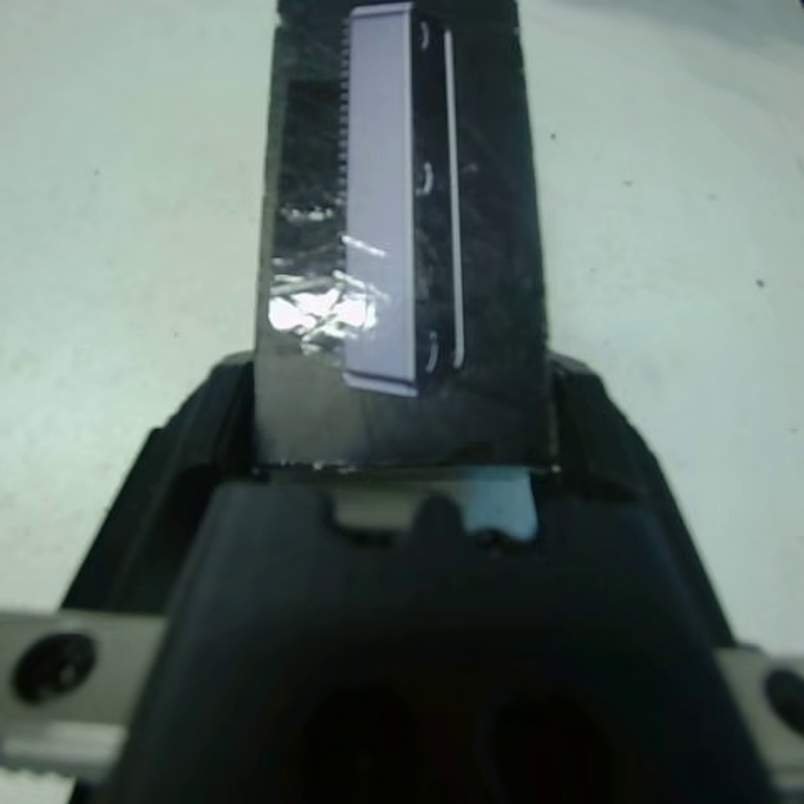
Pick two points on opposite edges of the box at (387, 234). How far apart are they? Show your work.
Real size ≈ 5.4 cm
Endpoints: (263, 234), (538, 234)
Size in pixels = 538 - 263 = 275 px
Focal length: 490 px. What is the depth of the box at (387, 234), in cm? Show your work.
Depth = focal length * real size / size in pixels = 490 * 5.4 / 275 = 9.6 cm
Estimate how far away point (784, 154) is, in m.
0.217
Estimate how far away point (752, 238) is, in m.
0.188
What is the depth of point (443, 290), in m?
0.094
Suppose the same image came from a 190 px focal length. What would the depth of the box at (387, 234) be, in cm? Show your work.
Depth = focal length * real size / size in pixels = 190 * 5.4 / 275 = 3.7 cm
